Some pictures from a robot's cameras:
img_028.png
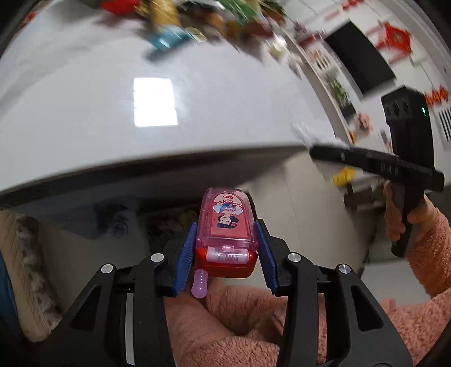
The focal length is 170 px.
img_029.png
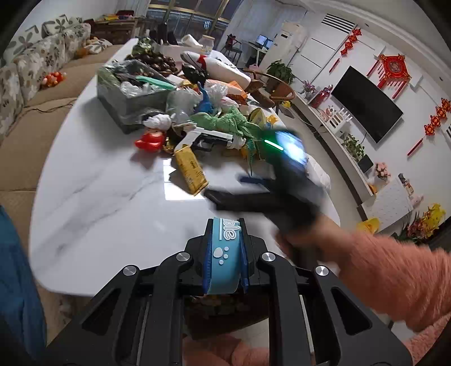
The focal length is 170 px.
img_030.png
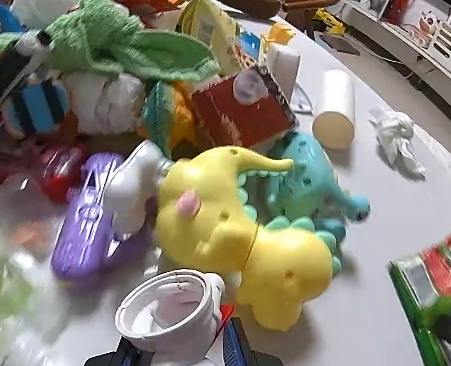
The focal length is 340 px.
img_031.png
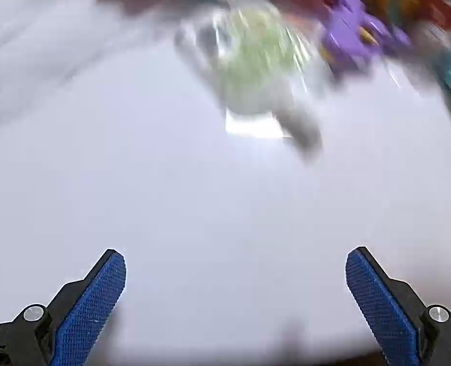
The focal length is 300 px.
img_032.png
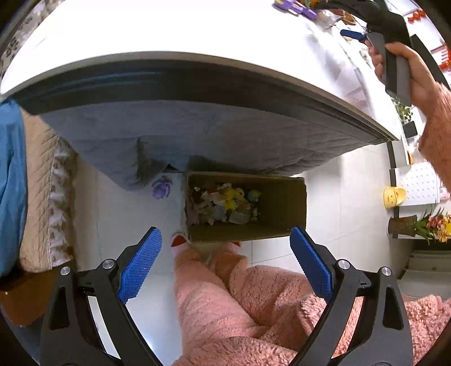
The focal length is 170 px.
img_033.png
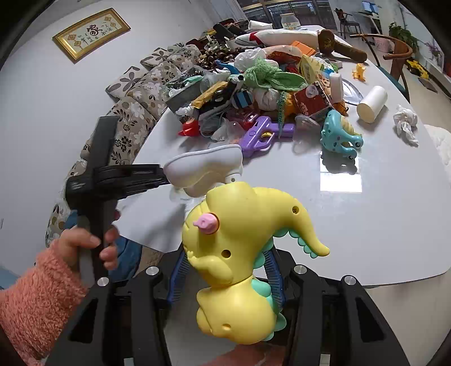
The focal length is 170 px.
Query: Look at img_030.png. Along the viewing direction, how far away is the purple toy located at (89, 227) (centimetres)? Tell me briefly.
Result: 17.8 centimeters, roughly.
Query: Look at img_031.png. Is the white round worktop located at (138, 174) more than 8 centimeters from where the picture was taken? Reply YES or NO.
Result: YES
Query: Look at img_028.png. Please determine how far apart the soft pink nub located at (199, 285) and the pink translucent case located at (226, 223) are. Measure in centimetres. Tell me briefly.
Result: Roughly 4.3 centimeters.
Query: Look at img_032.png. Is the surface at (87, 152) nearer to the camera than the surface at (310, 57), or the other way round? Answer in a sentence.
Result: The surface at (310, 57) is in front.
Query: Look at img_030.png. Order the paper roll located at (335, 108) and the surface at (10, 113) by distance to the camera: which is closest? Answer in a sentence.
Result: The nearer one is the surface at (10, 113).
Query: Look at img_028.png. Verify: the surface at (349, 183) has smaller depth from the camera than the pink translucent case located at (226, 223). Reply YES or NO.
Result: NO
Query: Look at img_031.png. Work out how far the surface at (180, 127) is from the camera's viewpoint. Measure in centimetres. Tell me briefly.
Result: Somewhere near 16.4 centimeters.
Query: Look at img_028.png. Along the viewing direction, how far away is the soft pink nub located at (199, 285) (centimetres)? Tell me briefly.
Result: 8.8 centimeters.
